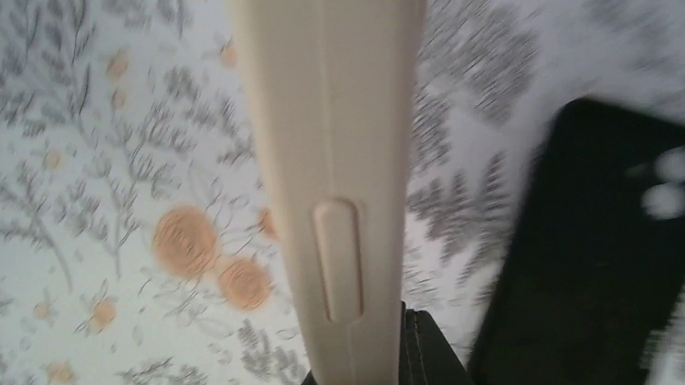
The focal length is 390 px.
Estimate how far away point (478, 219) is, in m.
0.191
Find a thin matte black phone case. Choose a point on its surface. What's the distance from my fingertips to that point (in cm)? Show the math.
Where the fingertips would meet: at (386, 335), depth ≈ 9.5 cm
Thin matte black phone case: at (591, 281), depth ≈ 18.0 cm
Forward = object depth - fingertip depth = 18.0 - 9.5 = 8.5 cm
Right of the fingertips ≈ 9.6 cm
Down from the fingertips ≈ 0.6 cm
Total distance = sqrt(forward^2 + right^2 + down^2) = sqrt(8.5^2 + 9.6^2 + 0.6^2) = 12.8 cm
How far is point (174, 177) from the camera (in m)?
0.214
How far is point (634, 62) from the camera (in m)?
0.179
